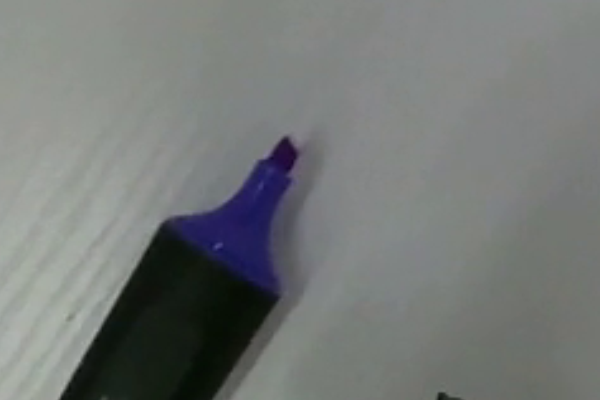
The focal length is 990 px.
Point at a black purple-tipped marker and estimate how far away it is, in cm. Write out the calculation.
Pixel: (198, 294)
Edge pixels: (124, 285), (242, 354)
Size in pixels = sqrt((242 - 124)^2 + (354 - 285)^2) = 137 px
Physical size: about 2.7 cm
Depth = focal length * physical size / size in pixels = 990 * 2.7 / 137 = 19.5 cm
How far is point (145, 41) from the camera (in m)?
0.20
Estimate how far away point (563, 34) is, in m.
0.20
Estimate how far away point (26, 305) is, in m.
0.21
